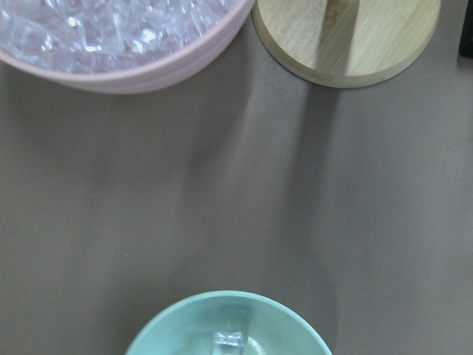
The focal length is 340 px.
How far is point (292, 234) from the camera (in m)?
0.26
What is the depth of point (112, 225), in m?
0.27
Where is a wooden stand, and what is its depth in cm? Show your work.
Position in the image: (337, 44)
Edges: (264, 44), (426, 44)
Size in pixels = 426 - 264 = 162 px
Physical size: about 12.8 cm
Depth = focal length * physical size / size in pixels = 340 * 12.8 / 162 = 26.9 cm
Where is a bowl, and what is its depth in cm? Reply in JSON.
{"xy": [163, 73], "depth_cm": 19.1}
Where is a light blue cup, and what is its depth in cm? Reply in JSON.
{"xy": [185, 328], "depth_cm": 23.7}
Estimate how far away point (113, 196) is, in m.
0.27
